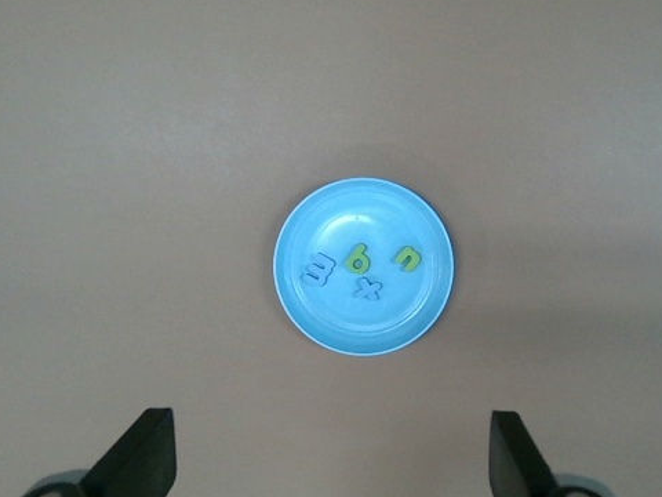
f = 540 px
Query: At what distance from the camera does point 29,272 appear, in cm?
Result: I'd estimate 65.4 cm.
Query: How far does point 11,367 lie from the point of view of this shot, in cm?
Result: I'd estimate 67.1 cm.
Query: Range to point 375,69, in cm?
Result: Maybe 59.0 cm.
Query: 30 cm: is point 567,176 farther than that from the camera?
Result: yes
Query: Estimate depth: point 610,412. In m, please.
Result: Its depth is about 0.613 m.
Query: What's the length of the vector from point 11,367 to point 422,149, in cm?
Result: Roughly 55.7 cm.
